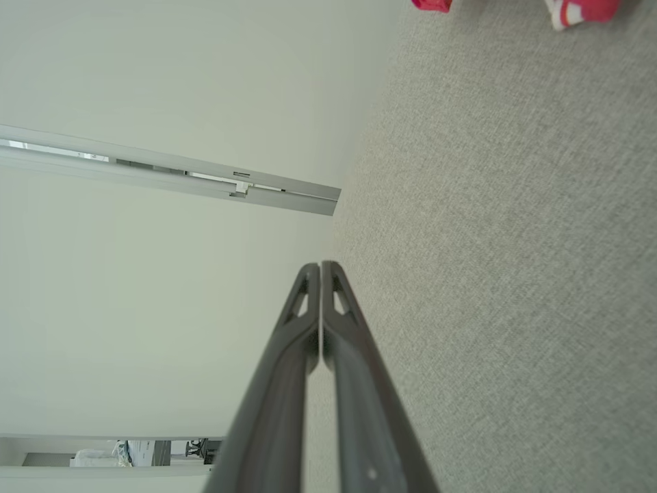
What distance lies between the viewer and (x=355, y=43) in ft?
2.077

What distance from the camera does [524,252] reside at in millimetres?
158

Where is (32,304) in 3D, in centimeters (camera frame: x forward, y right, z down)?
(81.3, -76.7, 15.0)

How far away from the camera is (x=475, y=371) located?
0.575ft

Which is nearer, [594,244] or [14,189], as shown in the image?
[594,244]

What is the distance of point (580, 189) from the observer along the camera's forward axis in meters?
0.138

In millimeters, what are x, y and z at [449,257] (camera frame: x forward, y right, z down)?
(203, 70, 6)

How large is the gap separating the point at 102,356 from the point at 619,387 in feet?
3.810

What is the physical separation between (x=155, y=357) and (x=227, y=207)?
557 mm

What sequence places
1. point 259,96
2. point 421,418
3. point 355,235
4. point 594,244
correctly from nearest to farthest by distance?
point 594,244 < point 421,418 < point 355,235 < point 259,96

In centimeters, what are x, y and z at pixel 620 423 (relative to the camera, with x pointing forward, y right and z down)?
(11.7, 9.9, 6.0)

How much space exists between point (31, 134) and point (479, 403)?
85.0 cm

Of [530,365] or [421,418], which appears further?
[421,418]

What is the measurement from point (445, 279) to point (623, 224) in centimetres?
9.2

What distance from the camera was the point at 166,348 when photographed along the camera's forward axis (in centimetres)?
97.5

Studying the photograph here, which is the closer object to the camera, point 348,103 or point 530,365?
point 530,365

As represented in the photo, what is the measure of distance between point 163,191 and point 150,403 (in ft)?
2.579

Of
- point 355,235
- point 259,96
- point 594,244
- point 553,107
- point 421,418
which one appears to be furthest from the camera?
point 259,96

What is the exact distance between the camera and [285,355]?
0.070 metres

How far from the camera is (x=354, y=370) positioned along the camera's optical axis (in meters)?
0.069

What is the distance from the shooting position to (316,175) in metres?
0.764

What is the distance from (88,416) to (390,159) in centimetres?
133.9

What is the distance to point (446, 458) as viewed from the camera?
0.613 feet
